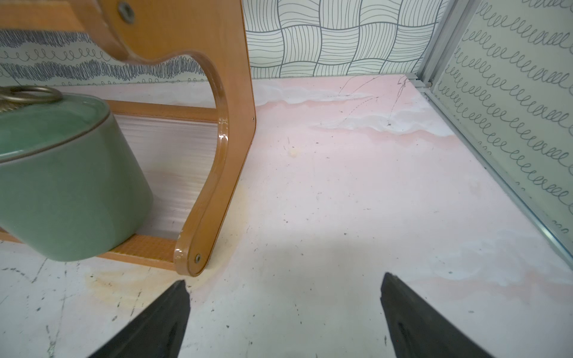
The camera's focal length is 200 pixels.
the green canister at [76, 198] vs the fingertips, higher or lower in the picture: higher
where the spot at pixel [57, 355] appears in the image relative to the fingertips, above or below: below
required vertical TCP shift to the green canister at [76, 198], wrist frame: 2.4 centimeters up
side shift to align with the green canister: 12.3 centimeters to the left
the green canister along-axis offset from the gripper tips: 3.6 centimeters
